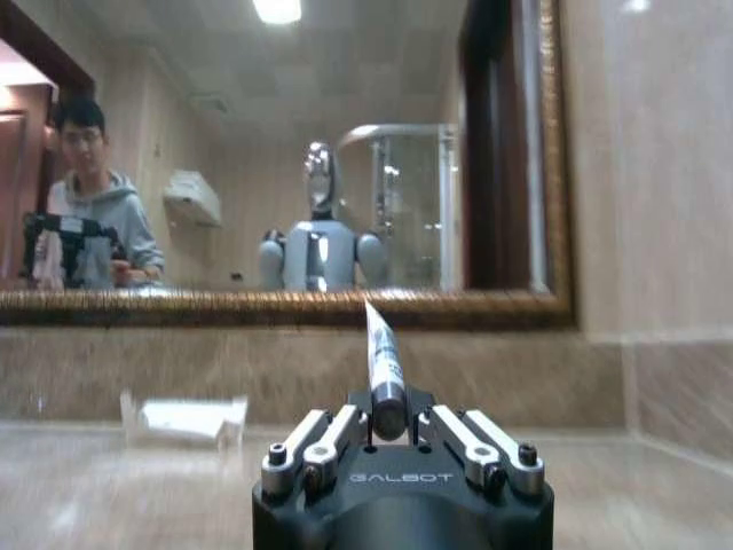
Depth estimate for pixel (136, 441), please. In mm, please.
Answer:
528 mm
Say the depth of pixel (247, 418). In mm, please.
Answer:
636 mm
Quick one: pixel (135, 445) nearer the lens than pixel (144, 401)? Return a boolean.
Answer:
True
